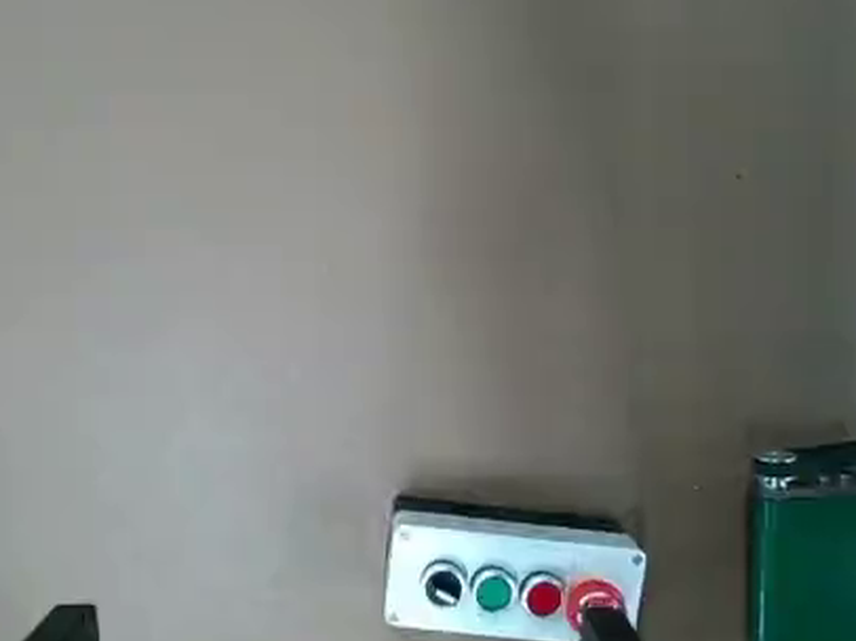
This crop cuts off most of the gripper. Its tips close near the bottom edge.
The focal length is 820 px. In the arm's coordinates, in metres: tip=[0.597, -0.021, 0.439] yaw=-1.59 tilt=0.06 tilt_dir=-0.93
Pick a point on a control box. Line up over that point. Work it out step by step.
Control box: pixel (513, 585)
Spot straight below the gripper: (361, 369)
Gap right in the picture ≈ 0.100 m
Gap up in the picture ≈ -0.136 m
Picture right, in the arm's axes = (cos(yaw), sin(yaw)) = (cos(-1.59), sin(-1.59)) = (-0.019, -1.000)
Picture up, in the arm's axes = (-sin(yaw), cos(yaw)) = (1.000, -0.019)
Move = gap right × picture right + gap up × picture up = 0.100 × (-0.019, -1.000) + (-0.136) × (1.000, -0.019) = (-0.138, -0.097) m
Target = tip + move = (0.597, -0.021) + (-0.138, -0.097) = (0.459, -0.118) m
Distance to move = √((-0.138)² + (-0.097)²) = 0.169 m
Lined up before moving (within 0.02 m)? 0.169 ≥ 0.02, so no
